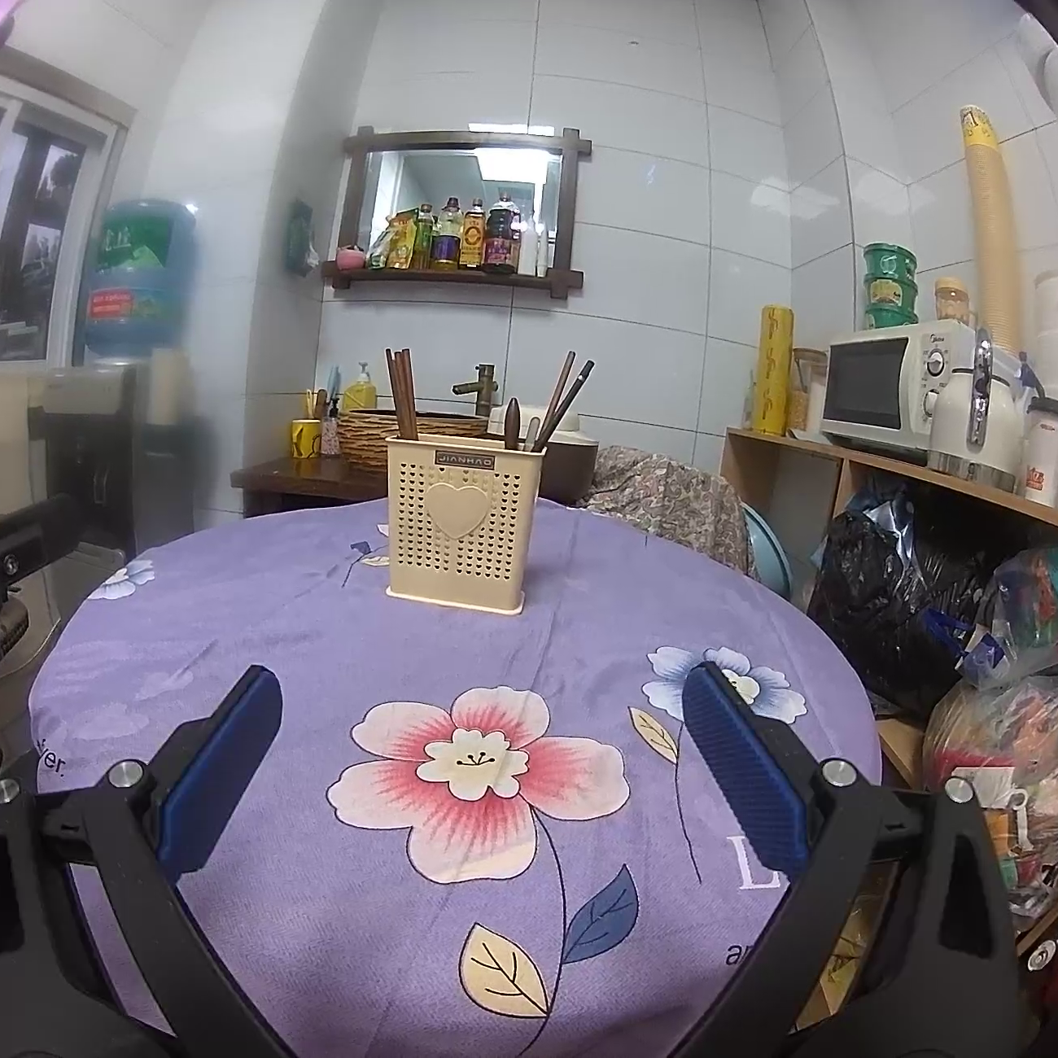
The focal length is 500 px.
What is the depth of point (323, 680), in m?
0.330
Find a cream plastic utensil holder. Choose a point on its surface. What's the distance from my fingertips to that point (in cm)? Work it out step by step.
Where the fingertips would meet: pixel (485, 664), depth ≈ 12.9 cm
Cream plastic utensil holder: pixel (461, 497), depth ≈ 44.3 cm
Ahead = object depth − fingertip depth = 44.3 − 12.9 = 31.4 cm
Right of the fingertips ≈ -1.9 cm
Down from the fingertips ≈ -6.2 cm
Straight-line distance = √(ahead² + right² + down²) = √(31.4² + (-1.9)² + (-6.2)²) = 32.1 cm
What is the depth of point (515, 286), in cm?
134.9
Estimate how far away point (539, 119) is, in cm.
119.9
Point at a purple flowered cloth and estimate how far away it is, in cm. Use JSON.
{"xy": [483, 846], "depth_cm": 20.4}
